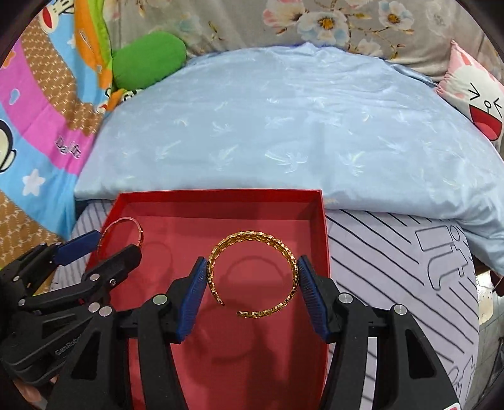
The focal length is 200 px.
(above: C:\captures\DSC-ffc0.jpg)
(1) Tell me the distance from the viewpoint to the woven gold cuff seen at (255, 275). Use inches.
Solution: 7 inches
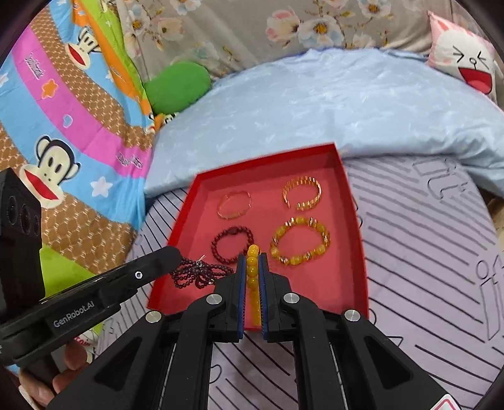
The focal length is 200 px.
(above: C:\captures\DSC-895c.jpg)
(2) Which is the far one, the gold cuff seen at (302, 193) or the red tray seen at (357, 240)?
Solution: the gold cuff
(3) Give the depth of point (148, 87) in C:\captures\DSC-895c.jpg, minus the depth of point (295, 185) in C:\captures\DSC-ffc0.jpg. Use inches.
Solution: 22 inches
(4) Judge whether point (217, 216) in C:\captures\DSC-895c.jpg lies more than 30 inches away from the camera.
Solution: no
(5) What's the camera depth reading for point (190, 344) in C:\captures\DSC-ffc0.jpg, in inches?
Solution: 6 inches
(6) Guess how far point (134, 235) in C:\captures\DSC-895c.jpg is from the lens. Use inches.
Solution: 16 inches
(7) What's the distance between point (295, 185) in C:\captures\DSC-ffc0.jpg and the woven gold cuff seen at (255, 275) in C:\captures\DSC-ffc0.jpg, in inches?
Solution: 4 inches
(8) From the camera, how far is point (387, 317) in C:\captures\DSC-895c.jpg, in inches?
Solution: 5 inches
